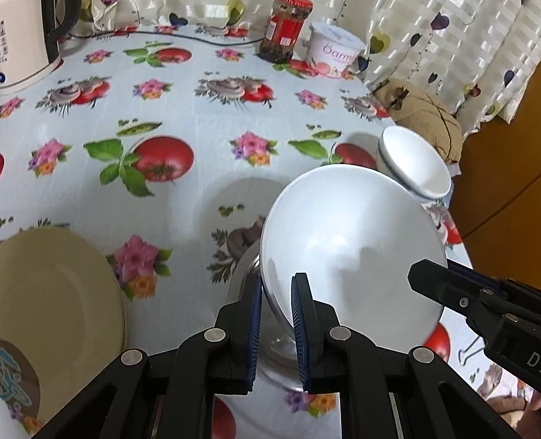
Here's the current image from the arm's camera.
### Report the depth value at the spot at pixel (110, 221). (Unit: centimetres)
About 21.5 cm from the camera.

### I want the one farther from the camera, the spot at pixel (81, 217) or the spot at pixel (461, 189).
The more distant is the spot at pixel (461, 189).

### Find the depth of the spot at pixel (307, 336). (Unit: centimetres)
I'd estimate 7.8 cm.

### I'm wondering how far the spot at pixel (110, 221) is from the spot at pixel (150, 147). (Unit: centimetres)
Straight line: 9.7 cm.

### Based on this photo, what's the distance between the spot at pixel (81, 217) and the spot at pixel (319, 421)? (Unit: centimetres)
Straight line: 27.2 cm.

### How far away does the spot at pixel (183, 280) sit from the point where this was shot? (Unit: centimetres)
Looks like 20.9 cm.

